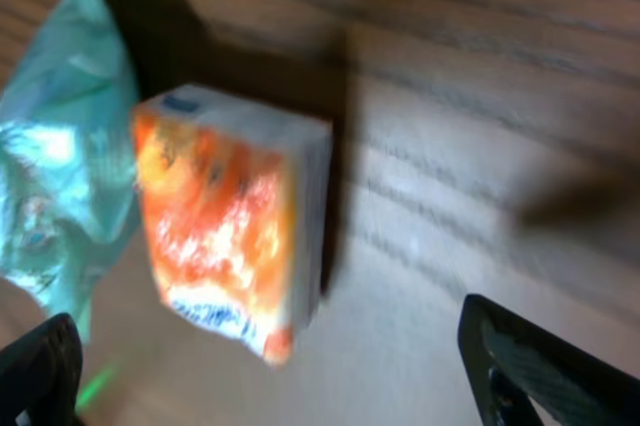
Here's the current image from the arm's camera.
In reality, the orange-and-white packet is 5 cm wide.
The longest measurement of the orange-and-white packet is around 7 cm.
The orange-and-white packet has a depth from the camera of 10 cm.
